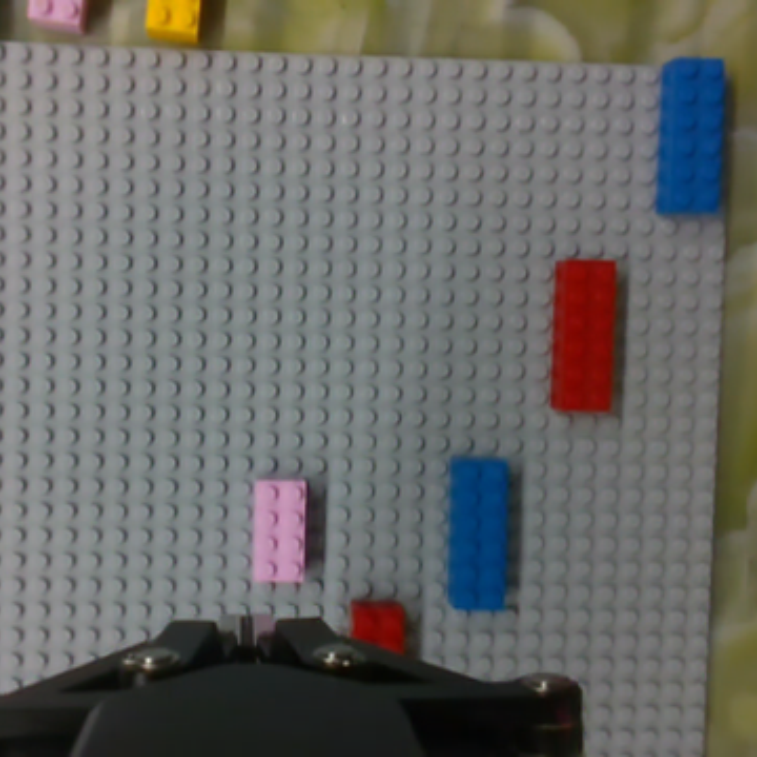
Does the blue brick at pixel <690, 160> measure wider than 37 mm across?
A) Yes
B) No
B

